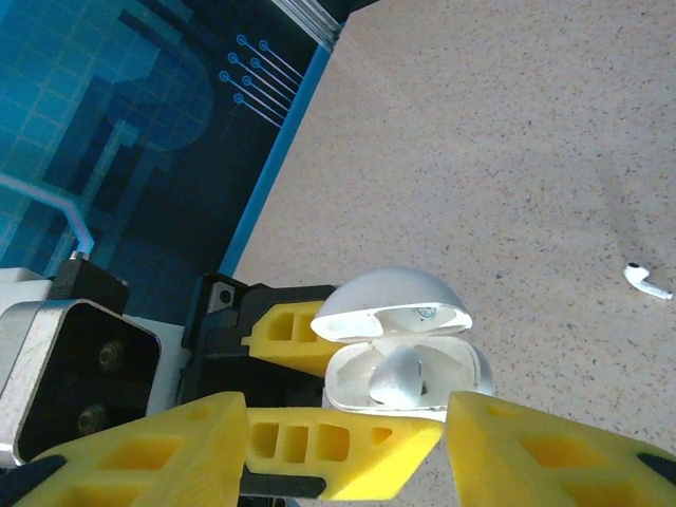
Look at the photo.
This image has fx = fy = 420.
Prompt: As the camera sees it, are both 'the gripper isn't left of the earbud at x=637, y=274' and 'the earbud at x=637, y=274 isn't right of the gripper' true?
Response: no

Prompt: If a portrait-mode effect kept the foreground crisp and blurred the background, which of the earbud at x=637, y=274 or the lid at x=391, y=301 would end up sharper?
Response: the lid

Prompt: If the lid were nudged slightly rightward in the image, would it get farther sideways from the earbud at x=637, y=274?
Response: no

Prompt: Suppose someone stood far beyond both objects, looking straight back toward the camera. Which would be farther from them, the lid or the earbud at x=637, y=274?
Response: the lid

